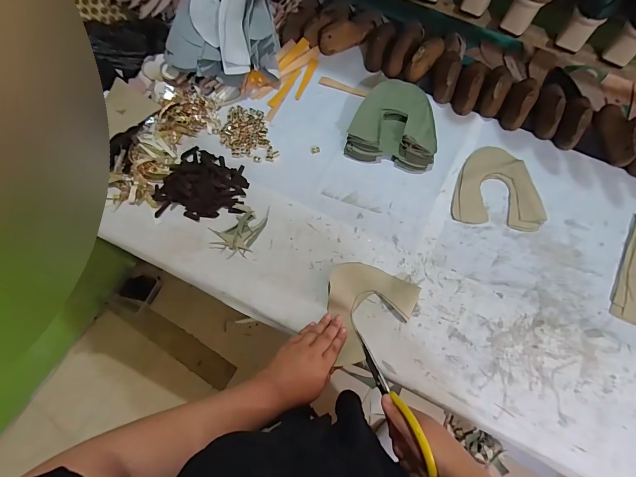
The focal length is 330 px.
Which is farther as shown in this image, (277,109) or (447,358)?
(277,109)

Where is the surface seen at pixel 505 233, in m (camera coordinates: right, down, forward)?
(0.349, -0.009, 0.615)

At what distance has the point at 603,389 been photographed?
1.699 feet

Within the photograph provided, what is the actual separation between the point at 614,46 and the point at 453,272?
0.497 meters

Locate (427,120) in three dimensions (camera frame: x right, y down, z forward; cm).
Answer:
(21.7, -23.4, 65.5)

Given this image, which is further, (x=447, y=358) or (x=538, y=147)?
(x=538, y=147)

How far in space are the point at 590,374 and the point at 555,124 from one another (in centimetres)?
45.4

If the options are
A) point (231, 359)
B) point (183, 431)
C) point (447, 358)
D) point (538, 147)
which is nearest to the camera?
point (183, 431)

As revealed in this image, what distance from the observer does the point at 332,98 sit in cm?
72.3

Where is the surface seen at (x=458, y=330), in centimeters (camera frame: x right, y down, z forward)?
(23.5, 15.5, 55.4)

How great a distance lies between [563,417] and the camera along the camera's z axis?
50.9 centimetres

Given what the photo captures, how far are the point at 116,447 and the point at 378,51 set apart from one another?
0.805 metres

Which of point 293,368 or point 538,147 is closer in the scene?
point 293,368

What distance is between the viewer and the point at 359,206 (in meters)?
0.637

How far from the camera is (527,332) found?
1.810 feet

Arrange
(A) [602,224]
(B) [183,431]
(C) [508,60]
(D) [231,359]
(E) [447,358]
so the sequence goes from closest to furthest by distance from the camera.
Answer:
(B) [183,431] < (E) [447,358] < (A) [602,224] < (C) [508,60] < (D) [231,359]

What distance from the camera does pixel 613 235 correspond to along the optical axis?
1.993 feet

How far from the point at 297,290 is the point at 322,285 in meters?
0.045

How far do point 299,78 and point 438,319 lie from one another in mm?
586

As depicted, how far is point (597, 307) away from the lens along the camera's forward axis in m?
0.565

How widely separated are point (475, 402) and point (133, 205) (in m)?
0.689

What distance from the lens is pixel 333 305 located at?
0.563m

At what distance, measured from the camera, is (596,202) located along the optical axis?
0.625 m
